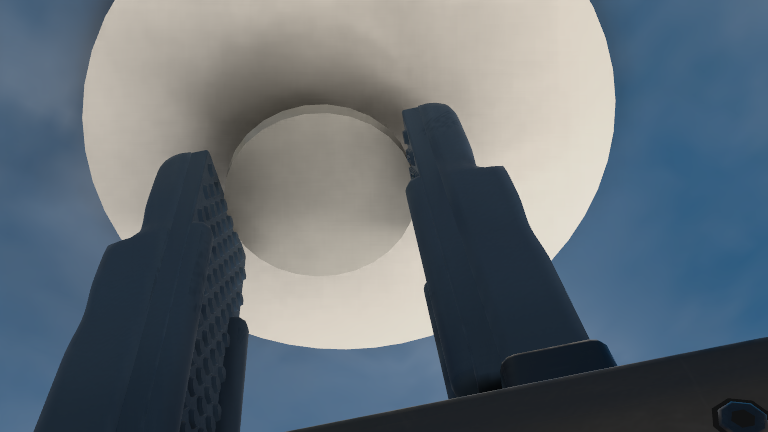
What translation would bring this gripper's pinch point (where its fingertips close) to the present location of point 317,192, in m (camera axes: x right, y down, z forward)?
(0.000, 0.001, -0.003)

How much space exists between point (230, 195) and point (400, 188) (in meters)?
0.035

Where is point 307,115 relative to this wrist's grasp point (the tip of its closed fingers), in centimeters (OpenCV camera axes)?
(-0.1, -1.3, -1.3)

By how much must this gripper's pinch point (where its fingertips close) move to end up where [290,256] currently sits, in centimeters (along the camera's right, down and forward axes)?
(-0.7, 1.5, 0.5)

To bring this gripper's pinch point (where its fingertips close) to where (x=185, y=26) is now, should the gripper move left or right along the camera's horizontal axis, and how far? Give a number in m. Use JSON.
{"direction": "left", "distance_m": 0.026}

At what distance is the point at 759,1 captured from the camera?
0.163 metres

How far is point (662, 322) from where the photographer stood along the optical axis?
0.215 metres

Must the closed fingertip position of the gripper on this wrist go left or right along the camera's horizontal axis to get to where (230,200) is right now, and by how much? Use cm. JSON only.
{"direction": "left", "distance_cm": 1.8}

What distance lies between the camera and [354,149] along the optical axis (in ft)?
0.475

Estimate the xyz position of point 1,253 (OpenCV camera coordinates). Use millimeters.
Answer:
(-95, 9, 179)

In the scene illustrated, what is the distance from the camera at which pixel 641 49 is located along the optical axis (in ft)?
0.546

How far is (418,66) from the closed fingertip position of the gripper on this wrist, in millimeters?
33

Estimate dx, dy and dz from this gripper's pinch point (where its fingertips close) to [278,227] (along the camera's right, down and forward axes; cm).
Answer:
(-0.9, 0.9, 0.0)

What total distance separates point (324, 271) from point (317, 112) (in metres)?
0.039

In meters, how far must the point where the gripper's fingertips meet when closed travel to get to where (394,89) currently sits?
0.027

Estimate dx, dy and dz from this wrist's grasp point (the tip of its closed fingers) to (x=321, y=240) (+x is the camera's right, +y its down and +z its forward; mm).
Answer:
(0, 12, 3)

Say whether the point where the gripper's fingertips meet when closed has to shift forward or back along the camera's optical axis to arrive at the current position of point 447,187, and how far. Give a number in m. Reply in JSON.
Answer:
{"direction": "back", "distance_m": 0.037}

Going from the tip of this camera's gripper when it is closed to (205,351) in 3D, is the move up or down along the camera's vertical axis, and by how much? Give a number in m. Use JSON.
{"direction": "down", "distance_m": 0.028}

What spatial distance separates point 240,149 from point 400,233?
3.9 centimetres

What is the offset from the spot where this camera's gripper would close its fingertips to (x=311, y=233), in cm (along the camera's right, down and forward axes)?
(-0.2, 1.0, 0.2)
